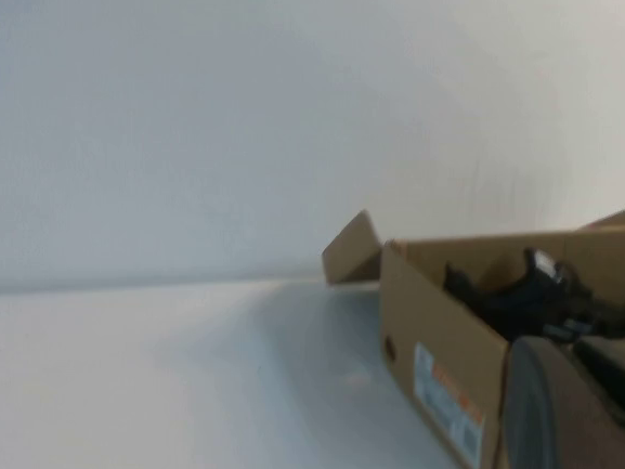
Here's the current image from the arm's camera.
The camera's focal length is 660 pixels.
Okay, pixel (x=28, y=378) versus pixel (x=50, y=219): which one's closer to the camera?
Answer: pixel (x=28, y=378)
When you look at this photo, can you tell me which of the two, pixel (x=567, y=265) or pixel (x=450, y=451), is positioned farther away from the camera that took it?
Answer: pixel (x=567, y=265)
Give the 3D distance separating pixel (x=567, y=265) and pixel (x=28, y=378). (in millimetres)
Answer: ~508mm
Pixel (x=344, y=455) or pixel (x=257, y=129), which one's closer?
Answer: pixel (x=344, y=455)
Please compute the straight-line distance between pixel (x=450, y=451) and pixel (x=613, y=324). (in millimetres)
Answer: ~206mm
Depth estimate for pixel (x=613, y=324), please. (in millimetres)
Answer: ~569mm
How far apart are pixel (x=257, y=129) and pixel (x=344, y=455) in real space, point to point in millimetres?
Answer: ~400mm
